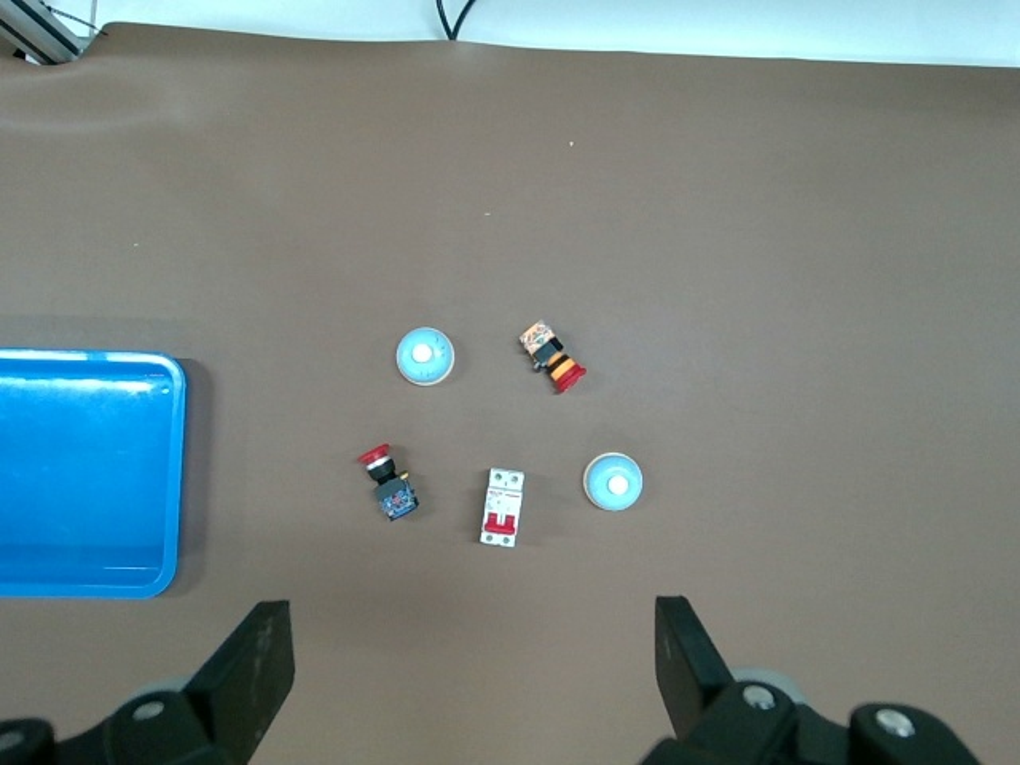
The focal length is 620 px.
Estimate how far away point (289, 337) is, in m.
0.696
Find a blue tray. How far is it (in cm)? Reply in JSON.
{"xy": [90, 418], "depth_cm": 68.7}
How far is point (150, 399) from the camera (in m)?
0.688
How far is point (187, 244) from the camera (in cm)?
70.2
